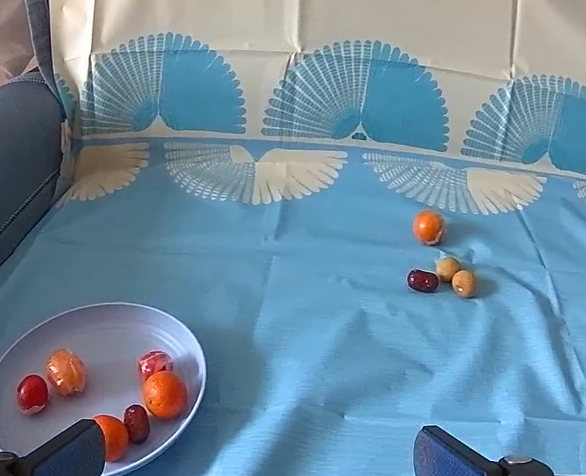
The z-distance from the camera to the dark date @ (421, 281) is 502mm.
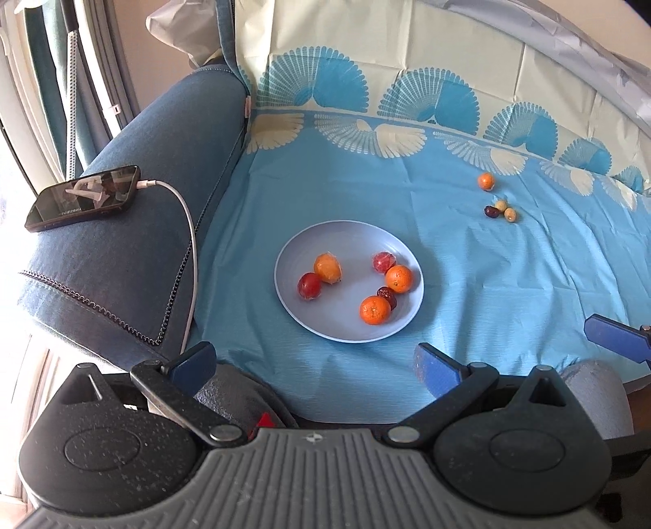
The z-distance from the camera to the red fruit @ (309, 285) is 378mm.
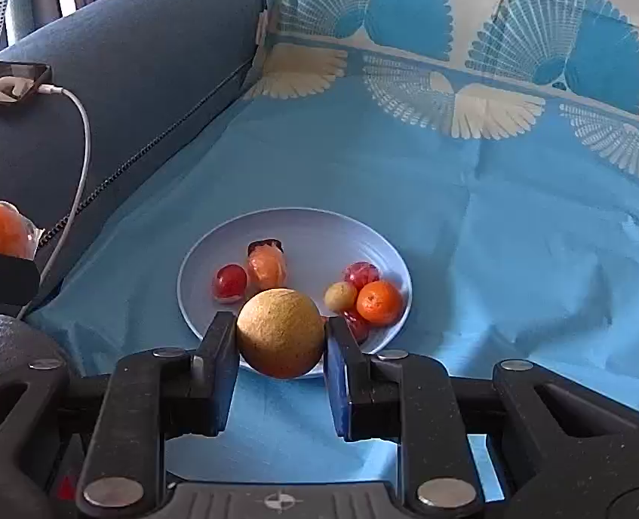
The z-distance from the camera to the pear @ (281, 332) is 129mm.
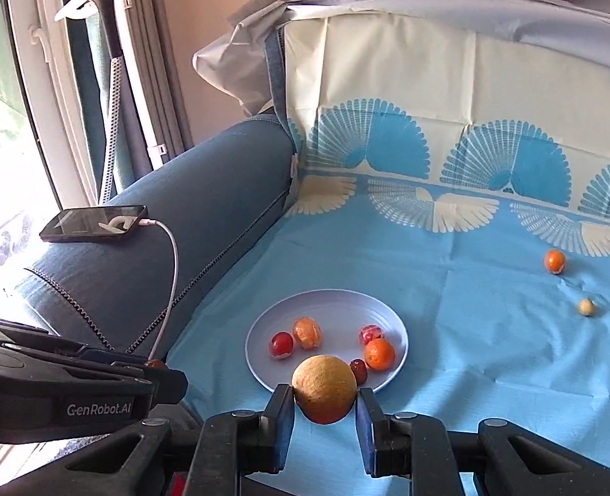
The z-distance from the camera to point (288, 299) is 554mm.
